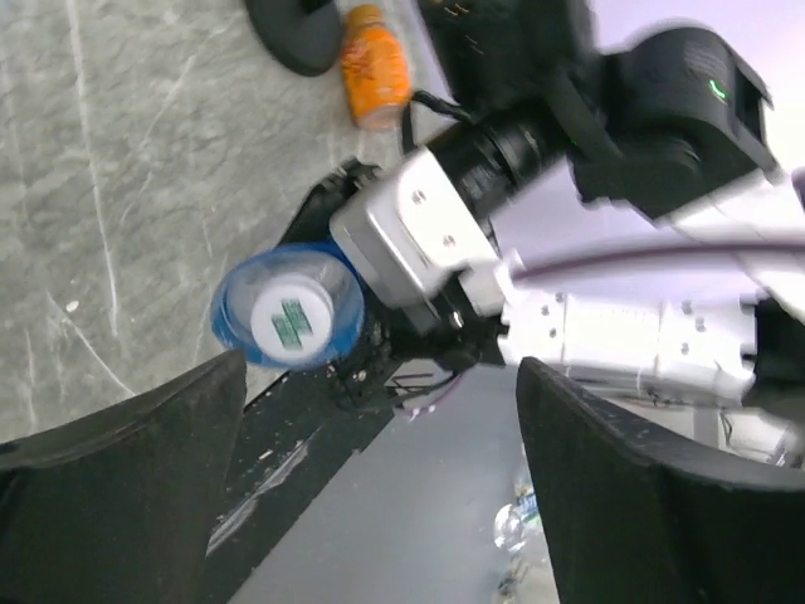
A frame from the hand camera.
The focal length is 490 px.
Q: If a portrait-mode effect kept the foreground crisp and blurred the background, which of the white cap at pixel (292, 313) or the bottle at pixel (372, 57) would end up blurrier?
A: the bottle
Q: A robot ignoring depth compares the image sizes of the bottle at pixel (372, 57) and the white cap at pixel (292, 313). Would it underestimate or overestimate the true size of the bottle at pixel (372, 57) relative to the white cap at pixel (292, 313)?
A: underestimate
